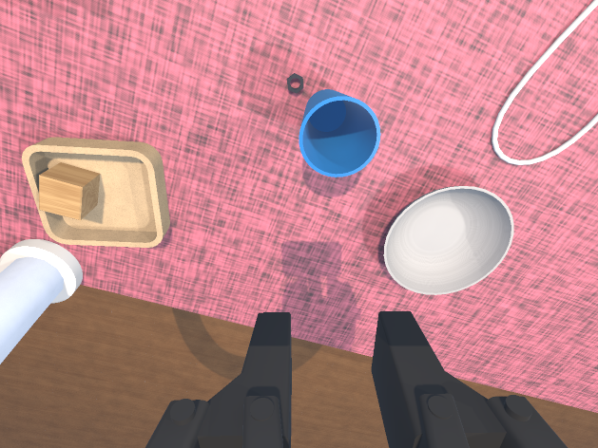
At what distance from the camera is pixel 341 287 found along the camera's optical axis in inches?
19.13

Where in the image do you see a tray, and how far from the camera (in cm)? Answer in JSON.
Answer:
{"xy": [116, 195], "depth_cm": 40.4}

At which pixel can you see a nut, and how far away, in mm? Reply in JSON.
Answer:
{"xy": [295, 89], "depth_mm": 348}

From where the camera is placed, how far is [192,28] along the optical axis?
327 mm

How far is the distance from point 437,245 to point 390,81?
0.22 m

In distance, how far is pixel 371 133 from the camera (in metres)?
0.29

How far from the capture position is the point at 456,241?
0.45 m

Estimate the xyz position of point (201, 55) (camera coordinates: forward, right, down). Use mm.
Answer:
(338, -95, -164)

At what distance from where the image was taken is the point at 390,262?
0.43 m

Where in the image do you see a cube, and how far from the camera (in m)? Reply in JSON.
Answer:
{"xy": [68, 191], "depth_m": 0.356}

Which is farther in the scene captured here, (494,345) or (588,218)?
(494,345)

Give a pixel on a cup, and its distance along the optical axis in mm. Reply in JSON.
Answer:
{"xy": [337, 134], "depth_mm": 361}

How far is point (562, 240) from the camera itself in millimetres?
459

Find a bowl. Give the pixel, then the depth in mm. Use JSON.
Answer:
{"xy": [448, 240], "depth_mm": 449}

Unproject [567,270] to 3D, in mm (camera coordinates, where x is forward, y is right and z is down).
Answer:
(484, 373, 64)

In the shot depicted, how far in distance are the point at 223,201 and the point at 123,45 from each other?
0.18 meters

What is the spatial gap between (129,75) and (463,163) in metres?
0.37

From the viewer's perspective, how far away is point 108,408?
1.59m

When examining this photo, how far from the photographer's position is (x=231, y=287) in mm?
480

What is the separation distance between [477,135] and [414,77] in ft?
0.33

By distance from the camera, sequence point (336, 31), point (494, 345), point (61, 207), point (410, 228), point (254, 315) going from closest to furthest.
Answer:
point (336, 31) → point (61, 207) → point (410, 228) → point (254, 315) → point (494, 345)

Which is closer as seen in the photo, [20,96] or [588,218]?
[20,96]
